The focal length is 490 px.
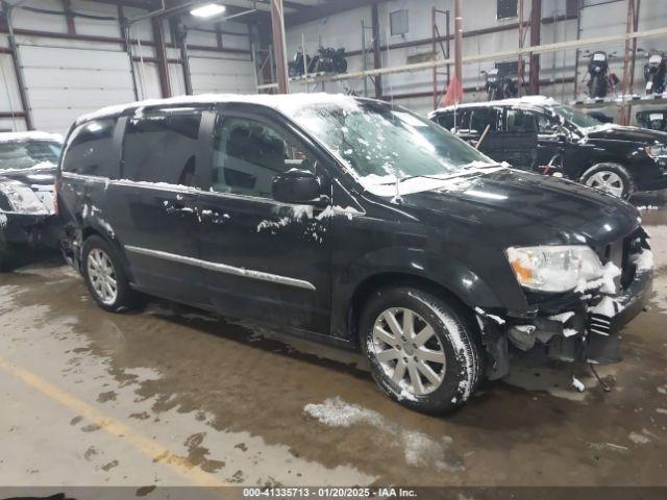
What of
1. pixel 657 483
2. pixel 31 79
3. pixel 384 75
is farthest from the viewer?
pixel 384 75

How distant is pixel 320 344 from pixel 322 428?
2.31ft

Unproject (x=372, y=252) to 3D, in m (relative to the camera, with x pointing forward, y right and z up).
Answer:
(2.45, 0.20, -0.01)

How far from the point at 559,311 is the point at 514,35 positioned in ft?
44.6

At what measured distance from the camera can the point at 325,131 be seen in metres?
2.78

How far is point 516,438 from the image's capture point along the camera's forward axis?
7.63 ft

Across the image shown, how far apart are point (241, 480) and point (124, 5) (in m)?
15.7

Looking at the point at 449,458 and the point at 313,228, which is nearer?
the point at 449,458

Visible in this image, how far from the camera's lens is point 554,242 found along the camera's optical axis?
7.14ft

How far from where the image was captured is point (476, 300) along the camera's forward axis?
86.3 inches

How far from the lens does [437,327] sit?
2.33 m

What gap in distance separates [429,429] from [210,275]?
168 centimetres

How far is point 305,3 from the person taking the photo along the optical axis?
16.5 meters

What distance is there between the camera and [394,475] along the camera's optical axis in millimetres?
2115

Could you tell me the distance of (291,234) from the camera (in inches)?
107

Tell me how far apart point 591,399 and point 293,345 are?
72.9 inches

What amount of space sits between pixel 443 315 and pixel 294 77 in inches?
563

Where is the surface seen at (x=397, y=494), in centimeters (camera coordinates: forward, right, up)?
(202, 26, -101)

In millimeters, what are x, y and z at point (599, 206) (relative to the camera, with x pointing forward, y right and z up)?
(2549, 1389, 226)

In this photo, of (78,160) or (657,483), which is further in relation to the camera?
(78,160)

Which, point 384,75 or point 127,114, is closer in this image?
point 127,114

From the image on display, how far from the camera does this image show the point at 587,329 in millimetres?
2184

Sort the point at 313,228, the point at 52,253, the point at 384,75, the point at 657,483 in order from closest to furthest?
the point at 657,483 → the point at 313,228 → the point at 52,253 → the point at 384,75
